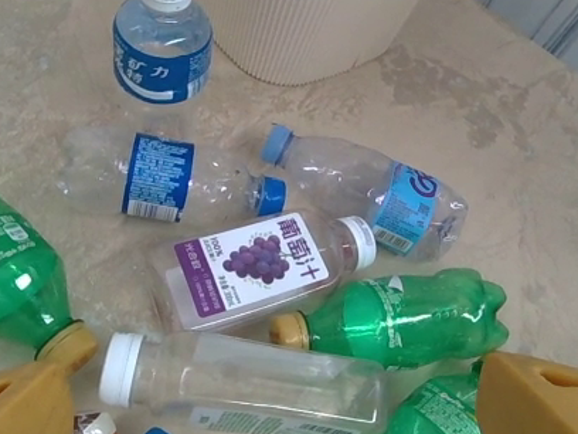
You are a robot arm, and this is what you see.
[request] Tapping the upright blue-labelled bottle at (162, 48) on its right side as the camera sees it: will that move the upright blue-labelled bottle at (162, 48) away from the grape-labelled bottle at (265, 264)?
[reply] Yes.
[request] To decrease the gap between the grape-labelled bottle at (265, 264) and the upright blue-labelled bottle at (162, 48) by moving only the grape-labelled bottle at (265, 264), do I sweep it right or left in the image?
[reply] Left.
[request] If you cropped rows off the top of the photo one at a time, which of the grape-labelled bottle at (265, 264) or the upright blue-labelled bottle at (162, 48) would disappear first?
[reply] The upright blue-labelled bottle.
